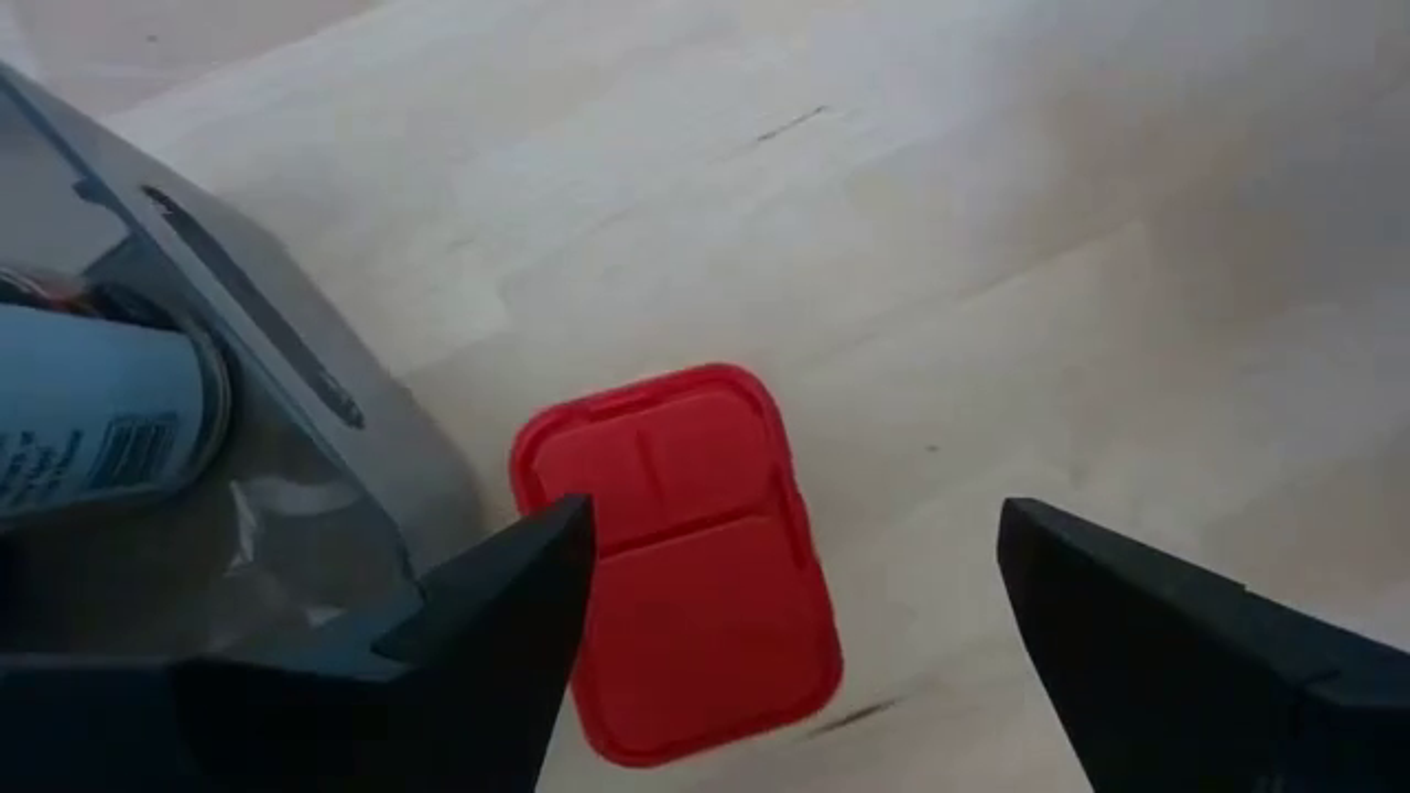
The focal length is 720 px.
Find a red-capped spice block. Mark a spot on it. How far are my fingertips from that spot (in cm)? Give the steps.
Where the fingertips would meet: at (777, 528), depth ≈ 11.0 cm
Red-capped spice block: at (712, 653), depth ≈ 12.2 cm
Forward = object depth − fingertip depth = 12.2 − 11.0 = 1.2 cm
Right of the fingertips ≈ -1.0 cm
Down from the fingertips ≈ 2.4 cm
Distance = √(forward² + right² + down²) = √(1.2² + (-1.0)² + 2.4²) = 2.9 cm
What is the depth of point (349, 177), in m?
0.194
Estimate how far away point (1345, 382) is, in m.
0.231
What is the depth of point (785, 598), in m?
0.125
